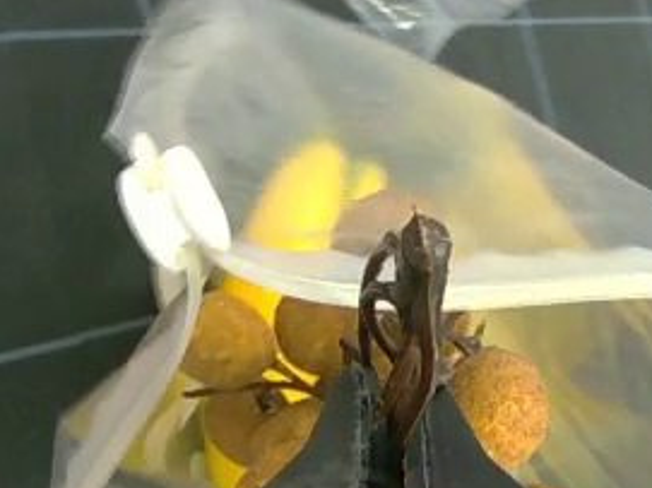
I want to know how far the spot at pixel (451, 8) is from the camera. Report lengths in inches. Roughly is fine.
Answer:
approximately 17 inches
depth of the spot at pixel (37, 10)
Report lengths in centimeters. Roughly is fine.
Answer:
approximately 35 centimeters
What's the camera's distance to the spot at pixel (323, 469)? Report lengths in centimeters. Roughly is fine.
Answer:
approximately 10 centimeters
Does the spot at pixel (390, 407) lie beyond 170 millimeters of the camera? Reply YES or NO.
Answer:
NO
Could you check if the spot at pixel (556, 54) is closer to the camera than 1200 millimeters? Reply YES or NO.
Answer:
YES
